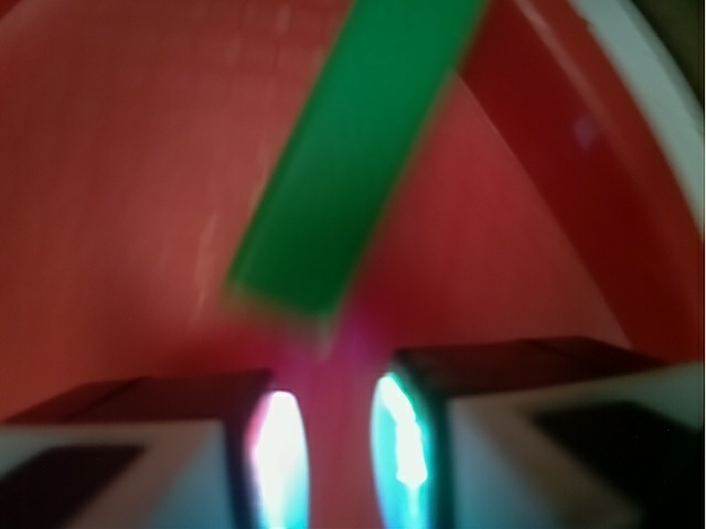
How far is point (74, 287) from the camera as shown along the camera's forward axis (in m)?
0.085

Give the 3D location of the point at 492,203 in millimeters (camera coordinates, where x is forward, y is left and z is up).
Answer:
(91, -40, 17)

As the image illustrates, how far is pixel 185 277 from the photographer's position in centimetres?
8.7

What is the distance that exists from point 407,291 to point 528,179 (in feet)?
0.140

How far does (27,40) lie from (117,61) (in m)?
0.028

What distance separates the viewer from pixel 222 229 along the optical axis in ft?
0.286

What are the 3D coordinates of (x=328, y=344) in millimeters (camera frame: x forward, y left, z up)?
(89, 2, -18)

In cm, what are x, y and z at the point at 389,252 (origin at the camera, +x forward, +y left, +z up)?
(9.0, -1.3, 0.4)

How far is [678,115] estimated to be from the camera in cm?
9.3

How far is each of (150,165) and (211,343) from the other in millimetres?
45

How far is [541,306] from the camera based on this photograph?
0.304 ft

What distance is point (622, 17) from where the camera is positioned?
3.56 inches

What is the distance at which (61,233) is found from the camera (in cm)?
8.5

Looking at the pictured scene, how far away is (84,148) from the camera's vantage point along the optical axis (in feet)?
0.278

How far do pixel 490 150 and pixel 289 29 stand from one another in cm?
5.8

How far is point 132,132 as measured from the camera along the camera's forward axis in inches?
3.36

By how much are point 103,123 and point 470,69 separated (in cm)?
9.2

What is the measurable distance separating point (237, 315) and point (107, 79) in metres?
0.067
